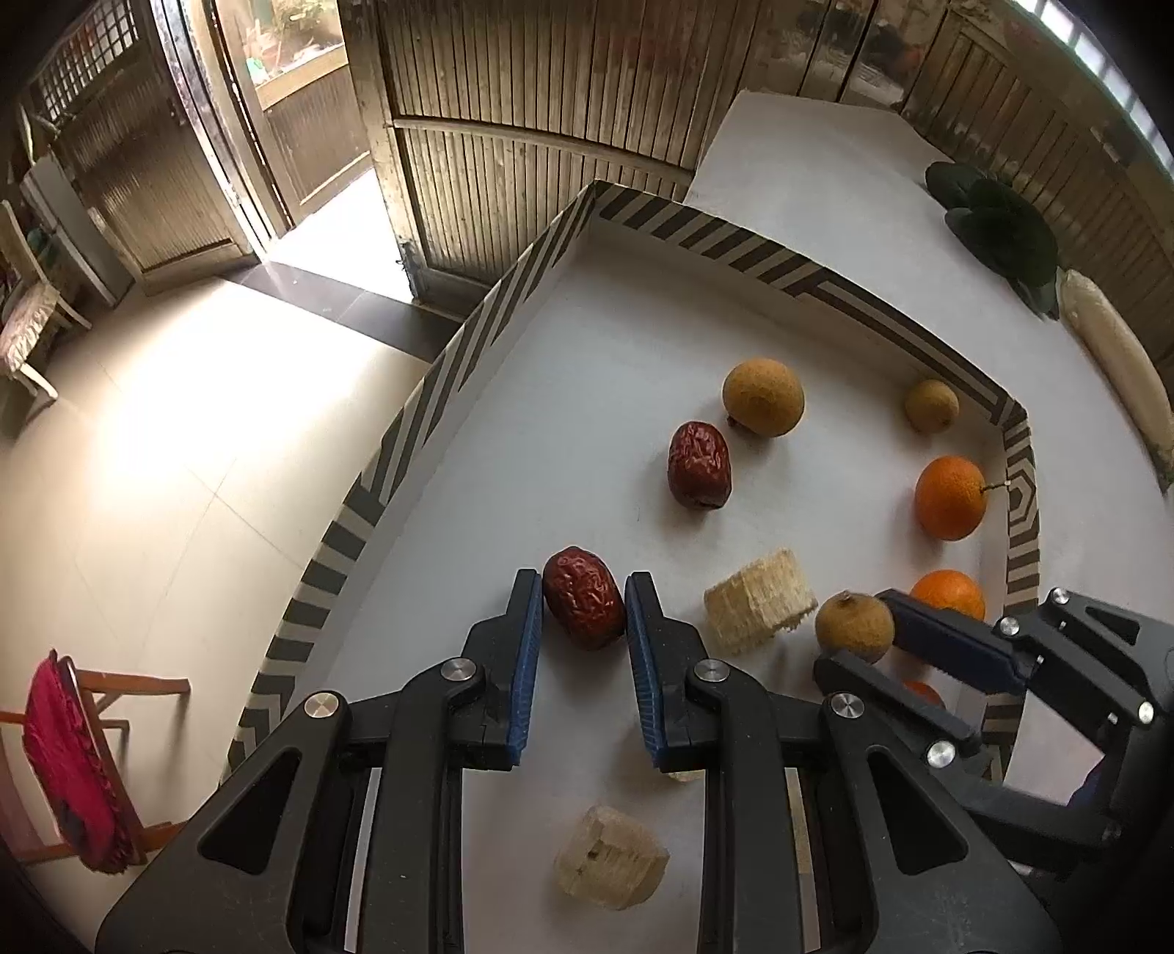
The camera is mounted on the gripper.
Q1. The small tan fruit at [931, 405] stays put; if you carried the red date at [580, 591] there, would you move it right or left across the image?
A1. right

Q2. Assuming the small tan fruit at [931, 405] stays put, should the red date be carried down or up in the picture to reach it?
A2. up

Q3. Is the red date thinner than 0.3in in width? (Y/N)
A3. N

